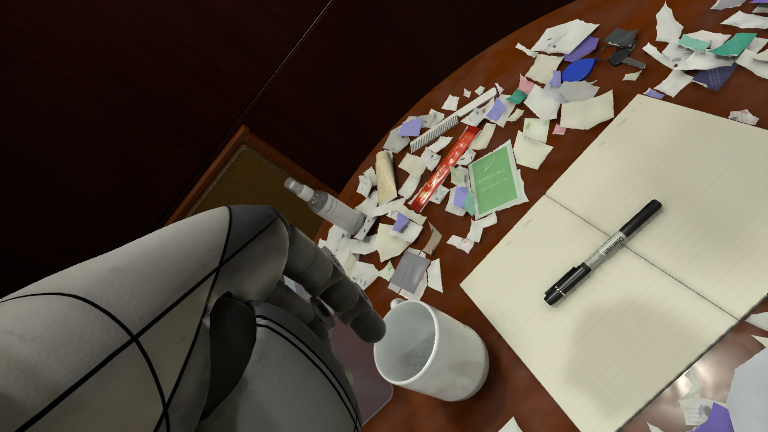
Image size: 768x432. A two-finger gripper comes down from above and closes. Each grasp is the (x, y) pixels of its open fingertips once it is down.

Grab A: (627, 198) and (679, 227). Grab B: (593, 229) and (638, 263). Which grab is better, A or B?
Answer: B

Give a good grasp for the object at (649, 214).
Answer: [[590, 246], [615, 266]]

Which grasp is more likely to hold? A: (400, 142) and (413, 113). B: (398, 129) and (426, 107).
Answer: A

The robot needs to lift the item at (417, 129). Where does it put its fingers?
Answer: [[397, 138], [427, 118]]

